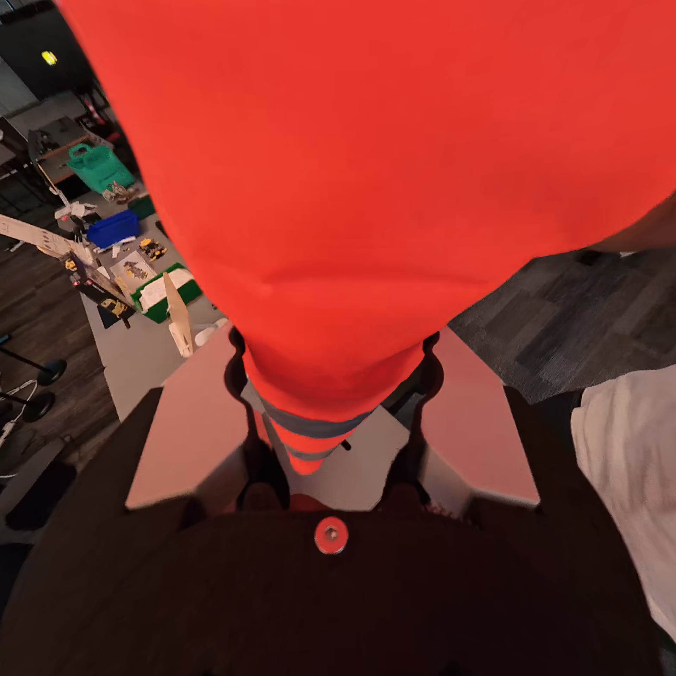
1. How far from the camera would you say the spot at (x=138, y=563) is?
0.05 m
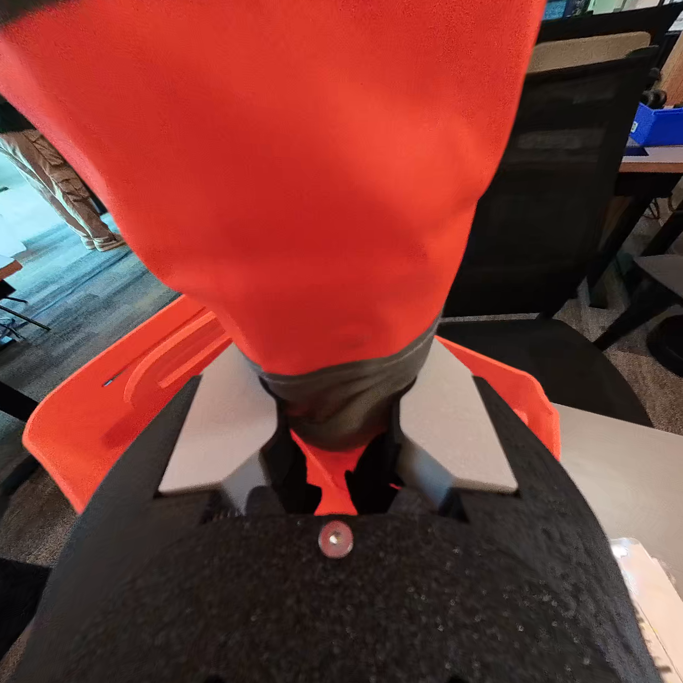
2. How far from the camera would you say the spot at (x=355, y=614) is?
0.04 m
